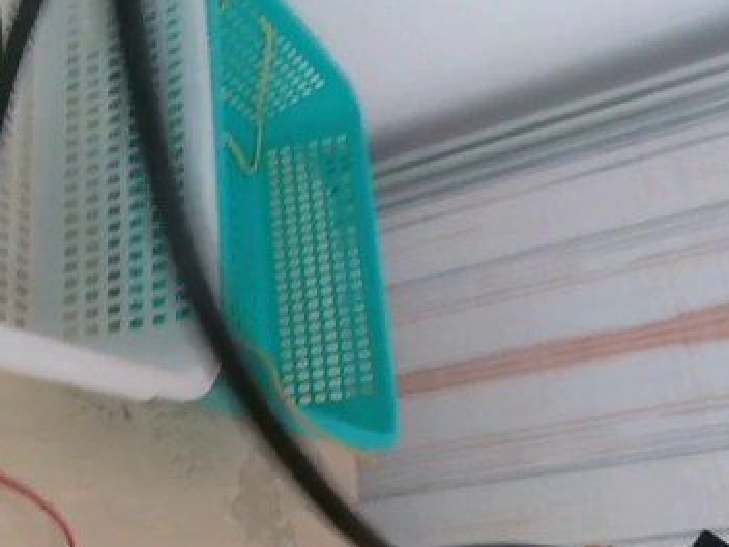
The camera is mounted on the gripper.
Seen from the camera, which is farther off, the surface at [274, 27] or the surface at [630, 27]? the surface at [630, 27]
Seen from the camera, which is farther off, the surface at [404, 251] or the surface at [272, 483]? the surface at [404, 251]
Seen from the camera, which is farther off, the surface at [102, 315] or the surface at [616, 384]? the surface at [616, 384]
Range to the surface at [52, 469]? 0.445 meters
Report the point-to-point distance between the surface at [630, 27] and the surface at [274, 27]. 0.422 meters
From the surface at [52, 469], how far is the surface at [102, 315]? 0.092 meters
